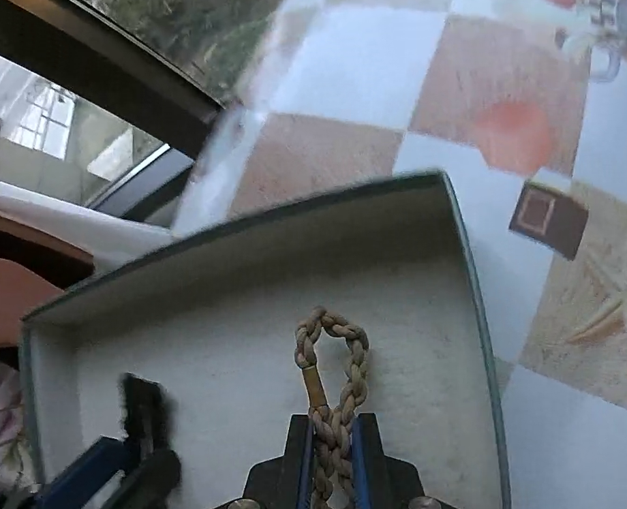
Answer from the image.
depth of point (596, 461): 0.10 meters
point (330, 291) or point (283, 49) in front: point (330, 291)
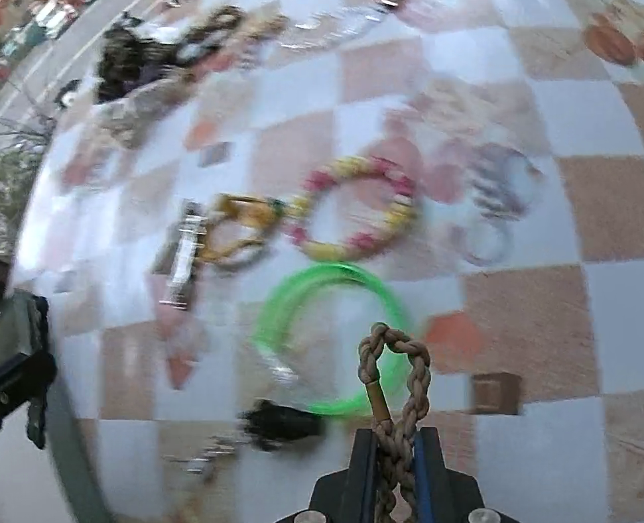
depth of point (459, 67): 0.25 meters
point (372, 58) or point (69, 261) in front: point (372, 58)
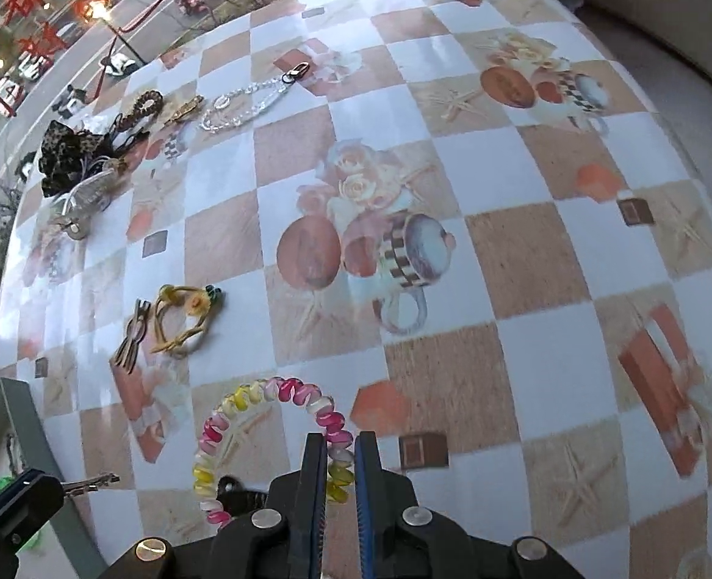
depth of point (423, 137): 0.25 meters
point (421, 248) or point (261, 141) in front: point (421, 248)
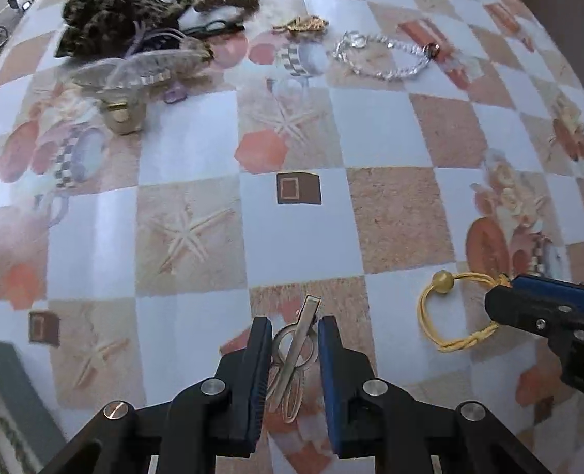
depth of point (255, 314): 0.16 meters
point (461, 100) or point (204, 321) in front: point (204, 321)
